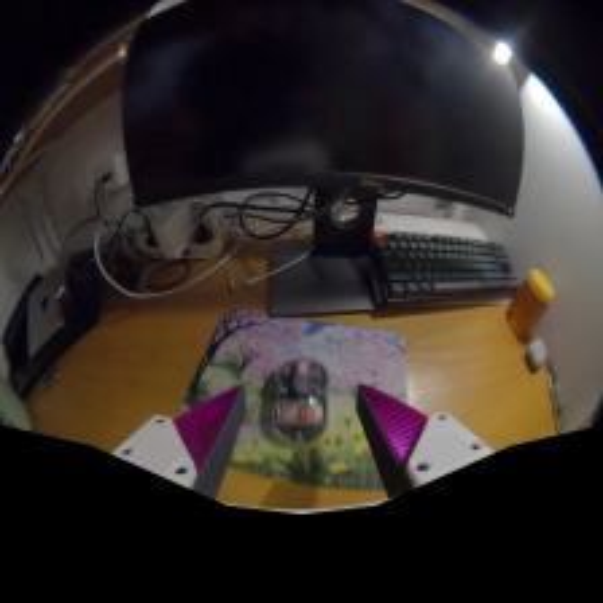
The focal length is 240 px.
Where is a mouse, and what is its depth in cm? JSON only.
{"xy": [300, 410], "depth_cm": 21.5}
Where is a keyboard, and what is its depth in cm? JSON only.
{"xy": [410, 267], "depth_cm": 33.0}
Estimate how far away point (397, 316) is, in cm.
34.0
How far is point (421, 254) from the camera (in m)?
0.346
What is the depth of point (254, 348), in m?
0.298
